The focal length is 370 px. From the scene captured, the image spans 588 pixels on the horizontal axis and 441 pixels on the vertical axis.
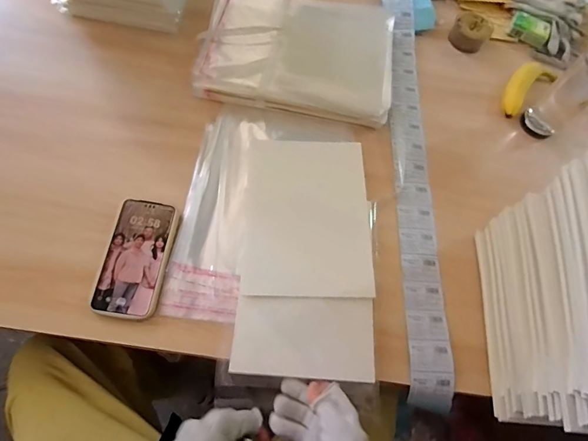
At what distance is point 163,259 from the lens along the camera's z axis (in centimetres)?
51.3

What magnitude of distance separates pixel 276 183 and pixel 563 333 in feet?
1.33

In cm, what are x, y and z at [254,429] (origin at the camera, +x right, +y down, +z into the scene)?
(-4.6, 24.7, 43.6)

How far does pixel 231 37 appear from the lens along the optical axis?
63.2cm

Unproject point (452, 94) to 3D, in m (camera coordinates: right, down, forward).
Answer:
(0.305, -0.242, 0.709)

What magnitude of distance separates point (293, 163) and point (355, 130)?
12.6 cm

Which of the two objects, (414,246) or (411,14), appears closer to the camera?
(414,246)

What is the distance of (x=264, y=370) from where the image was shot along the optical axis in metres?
0.47

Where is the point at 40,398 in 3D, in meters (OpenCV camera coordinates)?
(-0.370, 0.260, 0.538)

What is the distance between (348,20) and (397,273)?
46.0cm

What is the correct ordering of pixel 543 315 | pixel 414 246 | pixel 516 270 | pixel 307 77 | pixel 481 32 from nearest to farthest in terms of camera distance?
pixel 543 315, pixel 516 270, pixel 414 246, pixel 307 77, pixel 481 32

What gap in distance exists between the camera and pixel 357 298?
514mm

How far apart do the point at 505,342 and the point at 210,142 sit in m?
0.52

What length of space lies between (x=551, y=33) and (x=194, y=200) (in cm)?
77.8

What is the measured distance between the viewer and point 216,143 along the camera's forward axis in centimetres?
59.8

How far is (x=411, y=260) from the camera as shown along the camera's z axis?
55.9cm

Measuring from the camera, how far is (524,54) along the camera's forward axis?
2.437 ft

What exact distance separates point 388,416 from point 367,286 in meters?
0.23

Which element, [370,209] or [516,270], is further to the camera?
[370,209]

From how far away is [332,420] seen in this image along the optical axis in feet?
1.32

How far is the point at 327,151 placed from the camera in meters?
0.61

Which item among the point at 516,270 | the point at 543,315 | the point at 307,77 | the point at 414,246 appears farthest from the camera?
the point at 307,77

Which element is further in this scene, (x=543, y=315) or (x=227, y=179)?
(x=227, y=179)
